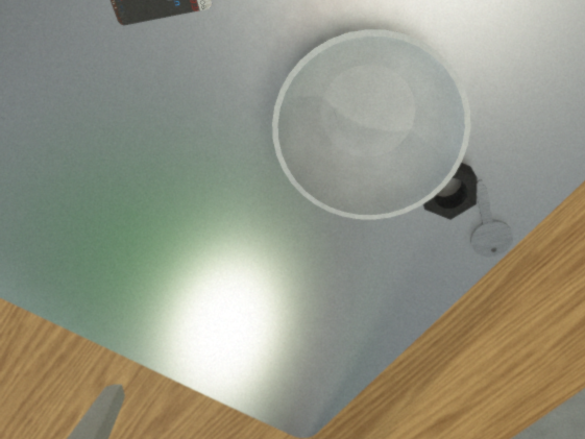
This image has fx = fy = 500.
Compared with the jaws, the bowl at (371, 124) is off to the right.
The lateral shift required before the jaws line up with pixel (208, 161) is 8 centimeters left.
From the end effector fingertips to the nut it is 23 centimeters.
